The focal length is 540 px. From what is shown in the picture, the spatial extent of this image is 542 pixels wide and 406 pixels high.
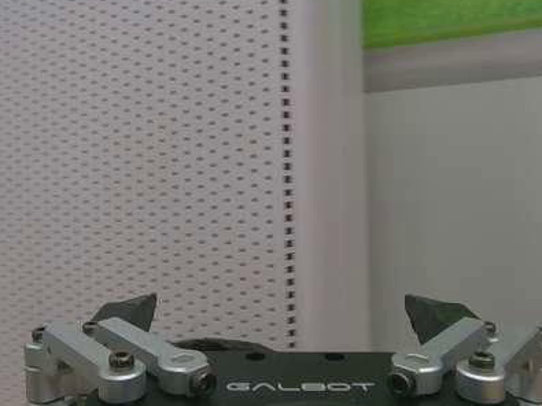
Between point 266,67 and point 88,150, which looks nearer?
point 266,67

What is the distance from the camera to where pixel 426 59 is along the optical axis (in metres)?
0.890

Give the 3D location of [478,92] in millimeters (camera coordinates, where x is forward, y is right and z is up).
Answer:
(864, 333, 178)

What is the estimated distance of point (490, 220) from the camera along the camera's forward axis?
870 millimetres

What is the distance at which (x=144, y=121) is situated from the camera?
2.165 feet

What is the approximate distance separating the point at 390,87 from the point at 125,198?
1.630 ft

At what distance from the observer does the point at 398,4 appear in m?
0.894

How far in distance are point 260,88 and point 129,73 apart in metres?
0.176

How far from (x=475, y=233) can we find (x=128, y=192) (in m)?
0.556

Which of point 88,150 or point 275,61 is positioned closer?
point 275,61

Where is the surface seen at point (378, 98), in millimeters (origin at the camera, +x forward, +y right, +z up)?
(951, 190, 187)

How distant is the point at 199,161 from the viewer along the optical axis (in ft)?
2.095

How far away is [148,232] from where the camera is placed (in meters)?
0.665

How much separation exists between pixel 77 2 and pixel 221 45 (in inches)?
8.59

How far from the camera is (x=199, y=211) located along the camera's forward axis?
0.641 meters

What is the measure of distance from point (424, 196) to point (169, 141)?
464mm

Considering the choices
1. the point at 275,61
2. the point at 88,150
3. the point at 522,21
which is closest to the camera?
the point at 275,61

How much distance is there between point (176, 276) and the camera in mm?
652

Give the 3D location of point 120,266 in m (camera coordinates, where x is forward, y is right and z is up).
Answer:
(0.682, -0.192, -0.081)

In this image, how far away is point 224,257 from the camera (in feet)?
2.072

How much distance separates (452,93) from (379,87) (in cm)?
12.7

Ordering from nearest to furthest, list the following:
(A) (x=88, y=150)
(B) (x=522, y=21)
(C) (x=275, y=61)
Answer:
(C) (x=275, y=61) → (A) (x=88, y=150) → (B) (x=522, y=21)

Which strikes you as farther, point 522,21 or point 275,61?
point 522,21
